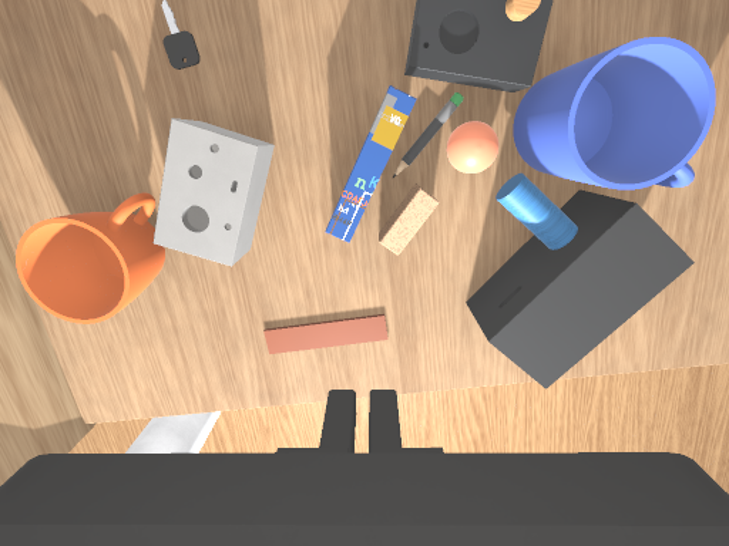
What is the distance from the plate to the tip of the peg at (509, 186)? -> 0.07 metres.
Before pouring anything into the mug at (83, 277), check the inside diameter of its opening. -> 0.08 metres.
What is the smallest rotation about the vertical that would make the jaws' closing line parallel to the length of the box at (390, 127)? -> 64 degrees.
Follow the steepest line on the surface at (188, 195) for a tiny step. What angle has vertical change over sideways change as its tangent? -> 0 degrees.
